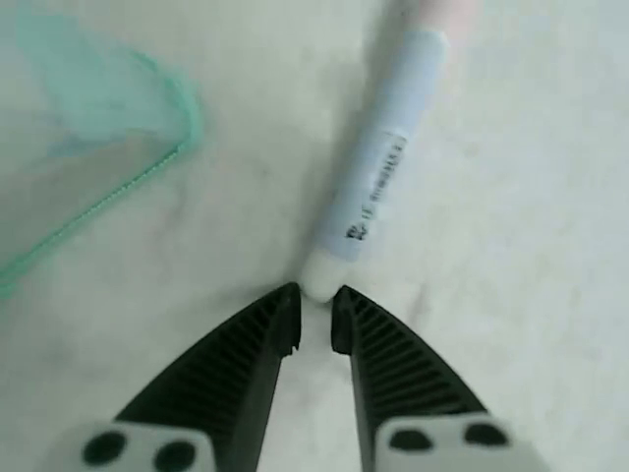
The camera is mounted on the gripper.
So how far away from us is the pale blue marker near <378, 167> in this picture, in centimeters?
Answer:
13.7
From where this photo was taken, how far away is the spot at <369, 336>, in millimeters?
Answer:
111
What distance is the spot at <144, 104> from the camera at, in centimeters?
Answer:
13.6
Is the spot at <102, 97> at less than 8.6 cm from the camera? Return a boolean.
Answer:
false
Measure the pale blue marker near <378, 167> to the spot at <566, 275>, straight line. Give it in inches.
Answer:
3.4
